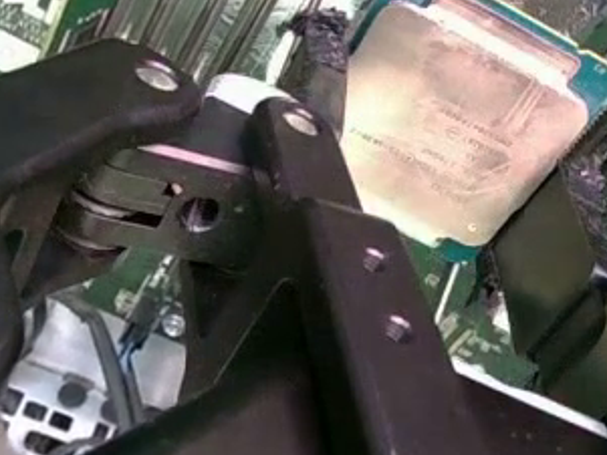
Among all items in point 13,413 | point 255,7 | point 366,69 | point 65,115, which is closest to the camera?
point 65,115

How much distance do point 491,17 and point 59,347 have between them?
0.222 m

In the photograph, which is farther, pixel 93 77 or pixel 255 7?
pixel 255 7

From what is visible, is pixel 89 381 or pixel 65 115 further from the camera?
pixel 89 381

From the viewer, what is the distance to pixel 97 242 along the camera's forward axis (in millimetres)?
102

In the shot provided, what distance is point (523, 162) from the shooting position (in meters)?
0.143

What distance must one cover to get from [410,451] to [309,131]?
5.6 centimetres

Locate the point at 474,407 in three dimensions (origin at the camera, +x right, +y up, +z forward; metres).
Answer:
(0.018, -0.019, 0.083)

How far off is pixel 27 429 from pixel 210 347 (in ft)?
0.731

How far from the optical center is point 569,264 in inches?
5.11

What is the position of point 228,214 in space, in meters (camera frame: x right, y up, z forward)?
(-0.010, 0.002, 0.106)

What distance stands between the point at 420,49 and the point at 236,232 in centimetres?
4.8

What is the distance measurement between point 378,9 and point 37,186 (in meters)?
0.070

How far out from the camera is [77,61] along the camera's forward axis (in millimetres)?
101

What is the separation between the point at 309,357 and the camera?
79 millimetres

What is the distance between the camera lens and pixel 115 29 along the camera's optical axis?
0.200 meters

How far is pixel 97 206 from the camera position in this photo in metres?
0.101

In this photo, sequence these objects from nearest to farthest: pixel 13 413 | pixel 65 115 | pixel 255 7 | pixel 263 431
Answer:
pixel 263 431, pixel 65 115, pixel 255 7, pixel 13 413

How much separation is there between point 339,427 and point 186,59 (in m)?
0.151

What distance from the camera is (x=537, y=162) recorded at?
14.3 cm

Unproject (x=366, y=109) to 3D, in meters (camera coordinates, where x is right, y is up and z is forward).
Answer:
(0.011, 0.021, 0.140)

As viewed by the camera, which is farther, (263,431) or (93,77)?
(93,77)

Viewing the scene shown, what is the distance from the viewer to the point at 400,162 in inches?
5.73
